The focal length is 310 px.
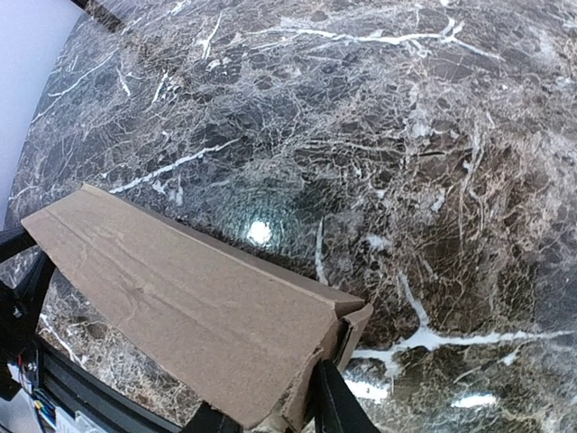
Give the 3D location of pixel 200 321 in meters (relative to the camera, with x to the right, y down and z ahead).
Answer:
(-0.025, 0.033, 0.092)

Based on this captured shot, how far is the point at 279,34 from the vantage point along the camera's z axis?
250mm

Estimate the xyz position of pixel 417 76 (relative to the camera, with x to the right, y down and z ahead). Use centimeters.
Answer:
(10.0, -10.3, 19.3)

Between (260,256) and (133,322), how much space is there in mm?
125

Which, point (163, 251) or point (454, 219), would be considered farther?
point (454, 219)

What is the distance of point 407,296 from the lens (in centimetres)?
16.9

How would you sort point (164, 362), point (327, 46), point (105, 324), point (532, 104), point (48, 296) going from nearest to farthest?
point (164, 362) → point (532, 104) → point (327, 46) → point (105, 324) → point (48, 296)

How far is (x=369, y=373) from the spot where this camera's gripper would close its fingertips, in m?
0.101

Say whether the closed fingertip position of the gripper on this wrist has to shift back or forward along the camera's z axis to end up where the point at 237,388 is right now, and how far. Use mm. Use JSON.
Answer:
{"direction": "back", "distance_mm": 20}

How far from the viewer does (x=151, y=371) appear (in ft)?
0.746

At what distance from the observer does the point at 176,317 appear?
0.305 feet

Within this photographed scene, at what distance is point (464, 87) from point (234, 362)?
0.219 metres

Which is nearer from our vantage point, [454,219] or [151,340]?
[151,340]

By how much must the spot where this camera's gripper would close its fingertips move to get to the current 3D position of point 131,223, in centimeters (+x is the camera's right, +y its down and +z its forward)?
(-7.0, -4.9, 4.0)

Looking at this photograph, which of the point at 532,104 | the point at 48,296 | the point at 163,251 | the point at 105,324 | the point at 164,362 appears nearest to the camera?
the point at 164,362

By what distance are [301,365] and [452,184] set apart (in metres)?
0.151

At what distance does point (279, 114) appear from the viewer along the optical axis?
23.0cm

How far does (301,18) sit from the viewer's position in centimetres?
24.5

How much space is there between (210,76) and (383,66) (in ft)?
0.525

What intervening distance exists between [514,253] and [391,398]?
4.54 inches

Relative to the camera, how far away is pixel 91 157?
32.4cm

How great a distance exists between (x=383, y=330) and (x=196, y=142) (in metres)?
0.208

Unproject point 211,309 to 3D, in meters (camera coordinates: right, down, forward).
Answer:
(-0.022, 0.030, 0.095)

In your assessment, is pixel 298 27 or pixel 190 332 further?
pixel 298 27

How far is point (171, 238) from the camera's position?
123 mm

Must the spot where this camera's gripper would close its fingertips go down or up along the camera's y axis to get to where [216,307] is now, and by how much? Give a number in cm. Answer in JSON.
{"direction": "up", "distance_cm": 2.3}

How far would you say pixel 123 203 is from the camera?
0.148 m
